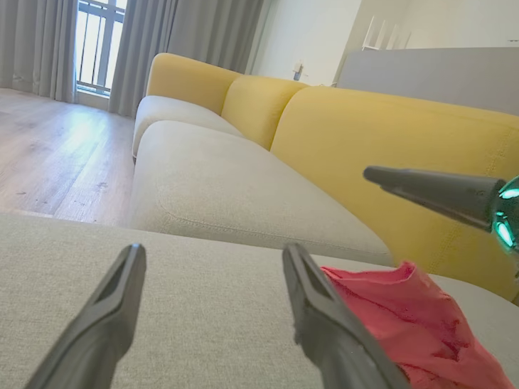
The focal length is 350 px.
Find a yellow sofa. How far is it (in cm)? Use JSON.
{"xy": [396, 132], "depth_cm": 91.4}
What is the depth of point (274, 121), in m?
1.768
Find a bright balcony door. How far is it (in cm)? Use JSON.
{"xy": [98, 27], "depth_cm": 336.4}
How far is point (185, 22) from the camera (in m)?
3.339
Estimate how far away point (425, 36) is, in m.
1.629
